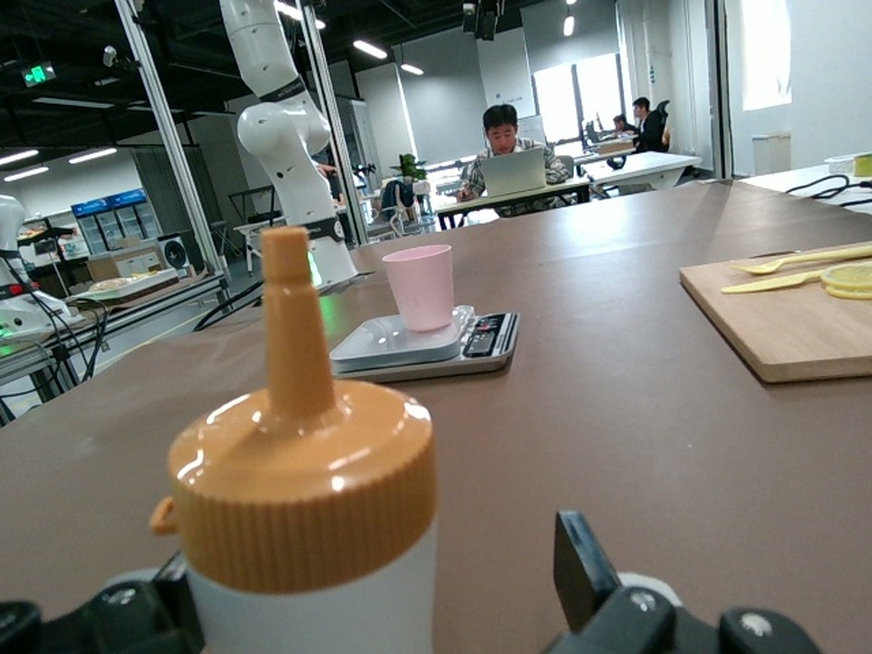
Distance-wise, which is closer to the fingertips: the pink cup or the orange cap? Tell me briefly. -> The orange cap is the closer one.
